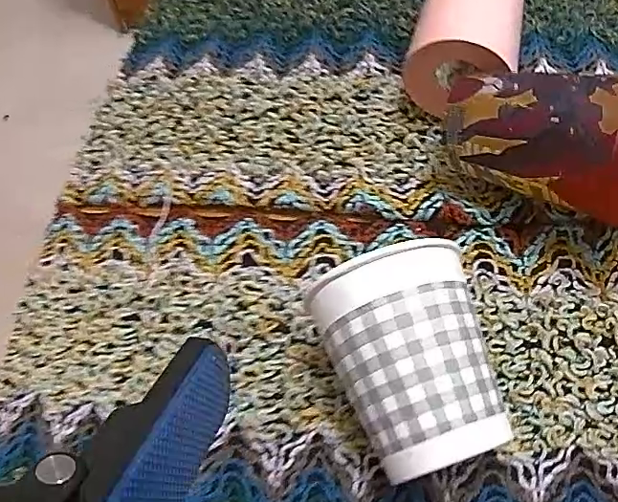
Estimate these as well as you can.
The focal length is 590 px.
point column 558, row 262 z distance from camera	0.280 meters
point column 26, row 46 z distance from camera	1.576 meters
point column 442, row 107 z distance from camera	0.329 meters
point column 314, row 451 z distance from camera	0.259 meters
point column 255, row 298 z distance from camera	0.301 meters
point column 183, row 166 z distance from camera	0.354 meters
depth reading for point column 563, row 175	0.244 meters
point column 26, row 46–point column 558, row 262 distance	1.749 meters
